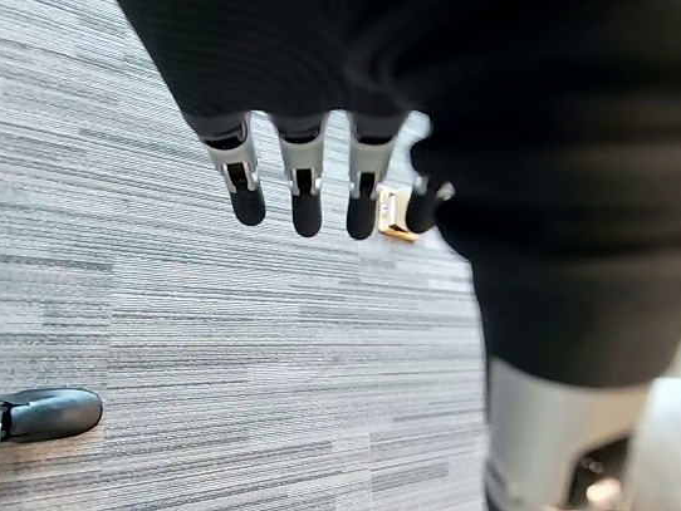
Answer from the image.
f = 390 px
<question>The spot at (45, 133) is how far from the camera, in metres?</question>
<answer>0.607 metres.</answer>
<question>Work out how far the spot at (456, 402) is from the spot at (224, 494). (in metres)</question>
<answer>0.541 metres.</answer>
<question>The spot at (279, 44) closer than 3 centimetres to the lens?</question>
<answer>No.</answer>
